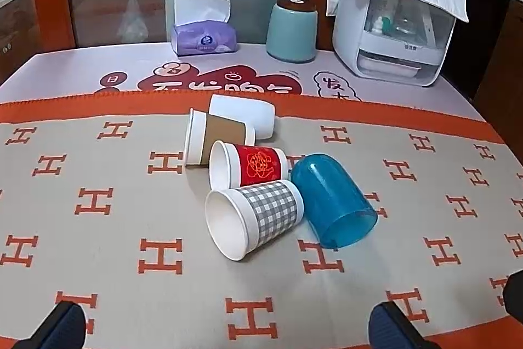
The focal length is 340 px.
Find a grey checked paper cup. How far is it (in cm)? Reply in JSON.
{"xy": [259, 215], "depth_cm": 31.8}
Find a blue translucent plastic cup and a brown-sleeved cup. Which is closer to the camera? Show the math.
Blue translucent plastic cup: pixel (331, 201), depth ≈ 33.9 cm
Brown-sleeved cup: pixel (216, 135), depth ≈ 40.3 cm
Compare the depths: 33.9 < 40.3
Closer to the camera: blue translucent plastic cup
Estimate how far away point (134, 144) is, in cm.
47.5
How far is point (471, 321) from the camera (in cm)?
30.0
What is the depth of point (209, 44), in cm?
68.1
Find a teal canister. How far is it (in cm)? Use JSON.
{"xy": [290, 28], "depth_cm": 63.5}
